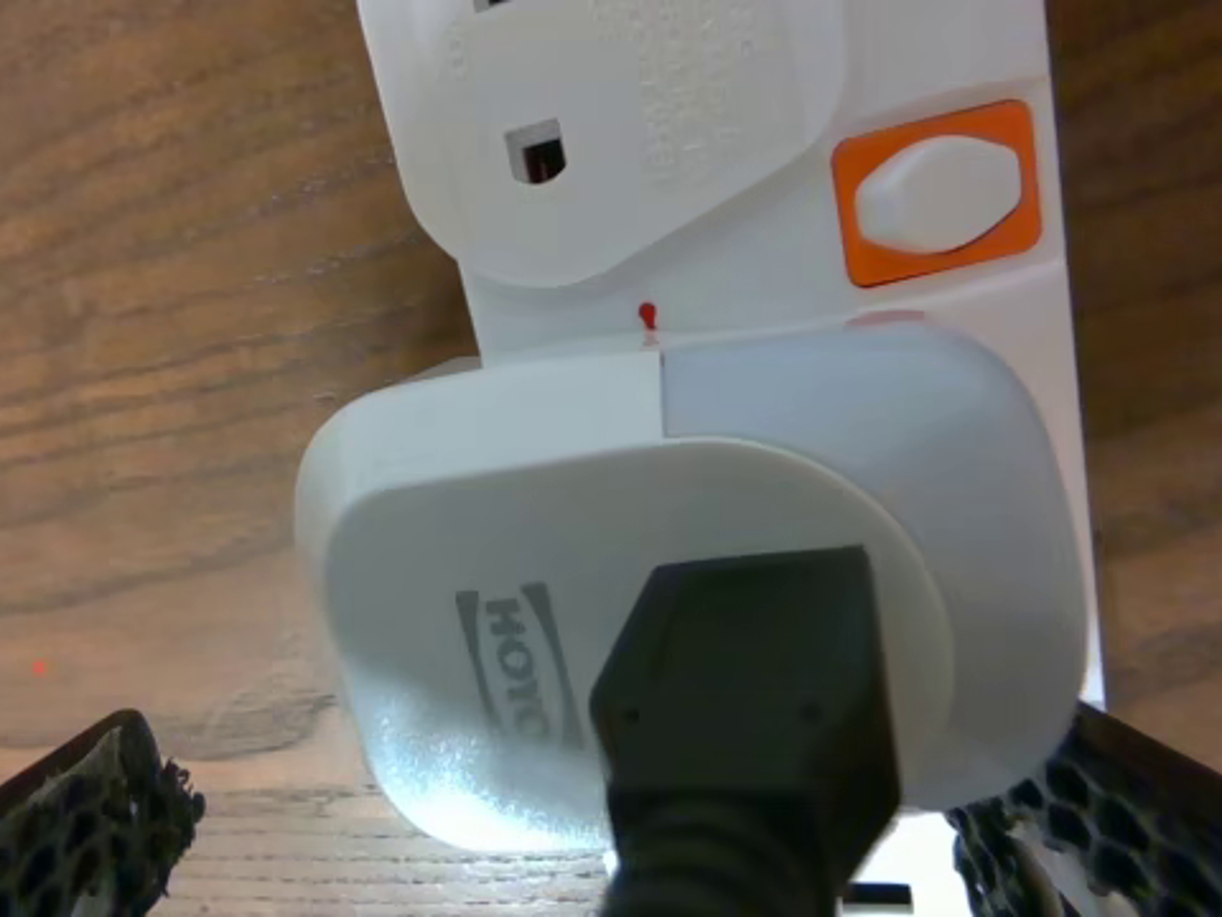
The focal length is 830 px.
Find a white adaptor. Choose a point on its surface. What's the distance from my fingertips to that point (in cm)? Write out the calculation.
Where the fingertips would meet: at (507, 758), depth: about 9.5 cm
White adaptor: at (716, 177), depth: about 8.6 cm
Forward = object depth - fingertip depth = 8.6 - 9.5 = -0.9 cm
Right of the fingertips: about 2.2 cm
Down from the fingertips: about -6.4 cm
Straight-line distance = sqrt(forward^2 + right^2 + down^2) = sqrt((-0.9)^2 + 2.2^2 + (-6.4)^2) = 6.8 cm
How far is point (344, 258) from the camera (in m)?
0.129
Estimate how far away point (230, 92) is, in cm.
12.6
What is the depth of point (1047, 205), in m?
0.085
